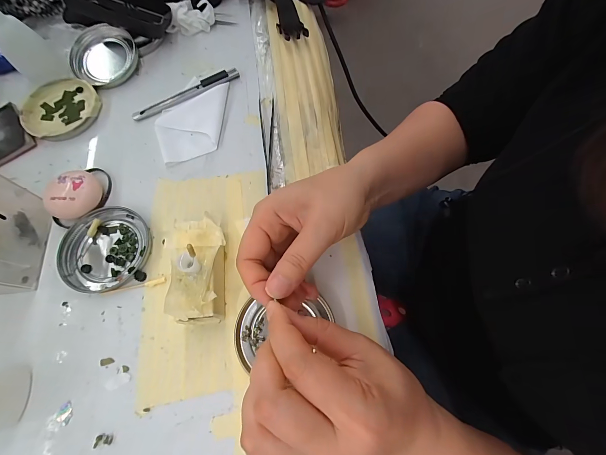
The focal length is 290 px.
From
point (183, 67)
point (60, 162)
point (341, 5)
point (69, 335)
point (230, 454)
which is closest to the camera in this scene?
point (230, 454)

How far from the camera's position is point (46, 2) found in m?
0.363

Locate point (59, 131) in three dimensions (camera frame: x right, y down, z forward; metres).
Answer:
(-0.267, -0.105, 0.315)

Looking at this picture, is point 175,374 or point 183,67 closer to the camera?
point 175,374

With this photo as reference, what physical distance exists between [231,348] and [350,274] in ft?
0.386

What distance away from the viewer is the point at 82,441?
0.216 meters

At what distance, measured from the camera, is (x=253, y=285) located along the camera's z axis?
187 mm

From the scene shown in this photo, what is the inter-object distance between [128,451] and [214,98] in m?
0.329

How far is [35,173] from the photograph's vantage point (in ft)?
0.976

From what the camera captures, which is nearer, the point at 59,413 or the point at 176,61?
the point at 59,413

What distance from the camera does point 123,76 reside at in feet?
1.111

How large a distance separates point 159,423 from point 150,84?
34.6cm

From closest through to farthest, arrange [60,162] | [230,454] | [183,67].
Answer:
[230,454]
[60,162]
[183,67]

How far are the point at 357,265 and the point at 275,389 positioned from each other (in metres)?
0.144

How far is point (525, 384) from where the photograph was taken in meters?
0.195

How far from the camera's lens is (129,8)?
0.352 metres

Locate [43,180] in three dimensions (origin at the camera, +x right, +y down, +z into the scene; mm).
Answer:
(-270, -49, 298)

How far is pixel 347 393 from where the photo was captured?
0.136 metres

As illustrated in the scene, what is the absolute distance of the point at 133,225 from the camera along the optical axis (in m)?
0.275

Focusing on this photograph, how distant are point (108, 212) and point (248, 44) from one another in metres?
0.257

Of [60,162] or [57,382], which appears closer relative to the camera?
[57,382]

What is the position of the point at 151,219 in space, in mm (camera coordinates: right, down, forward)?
(-147, -8, 278)

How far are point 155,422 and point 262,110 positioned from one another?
0.304m
